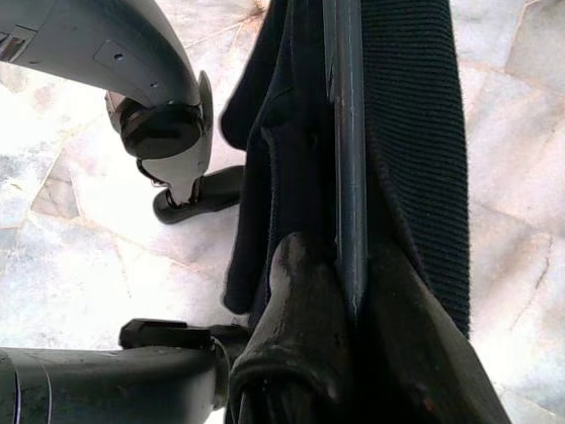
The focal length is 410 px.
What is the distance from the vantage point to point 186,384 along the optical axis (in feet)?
0.993

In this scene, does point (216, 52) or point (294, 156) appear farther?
point (216, 52)

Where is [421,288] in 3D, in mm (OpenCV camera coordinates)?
(23, 13, 67)

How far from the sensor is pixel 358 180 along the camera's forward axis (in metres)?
0.077

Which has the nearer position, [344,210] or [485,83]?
[344,210]

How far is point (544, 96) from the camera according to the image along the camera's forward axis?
759 millimetres

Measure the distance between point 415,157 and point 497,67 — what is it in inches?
31.98

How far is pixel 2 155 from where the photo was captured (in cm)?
76.0

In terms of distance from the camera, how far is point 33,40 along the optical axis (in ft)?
0.767

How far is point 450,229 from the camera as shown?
0.337ft

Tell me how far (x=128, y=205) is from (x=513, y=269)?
67.6 cm

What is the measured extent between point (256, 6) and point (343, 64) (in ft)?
2.738

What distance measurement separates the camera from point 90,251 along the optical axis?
0.707m

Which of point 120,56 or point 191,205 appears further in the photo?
point 191,205

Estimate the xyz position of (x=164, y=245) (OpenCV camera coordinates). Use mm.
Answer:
(-206, 59, 706)

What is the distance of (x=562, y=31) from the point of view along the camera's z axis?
2.608ft

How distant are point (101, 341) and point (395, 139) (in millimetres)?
686

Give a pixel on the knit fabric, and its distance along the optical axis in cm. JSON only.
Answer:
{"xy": [416, 107], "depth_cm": 11.4}
